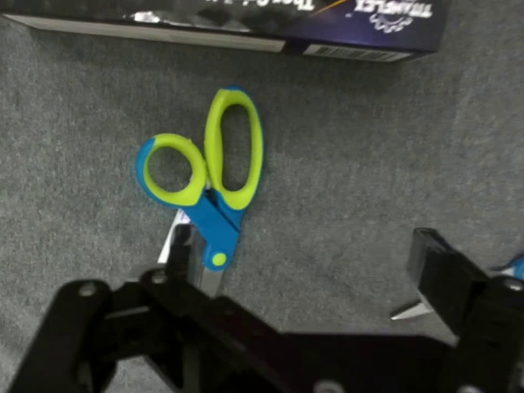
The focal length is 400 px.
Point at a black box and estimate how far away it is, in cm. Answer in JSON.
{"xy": [210, 22], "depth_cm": 20.2}
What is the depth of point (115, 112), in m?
0.272
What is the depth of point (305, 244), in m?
0.286
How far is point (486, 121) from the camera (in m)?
0.259
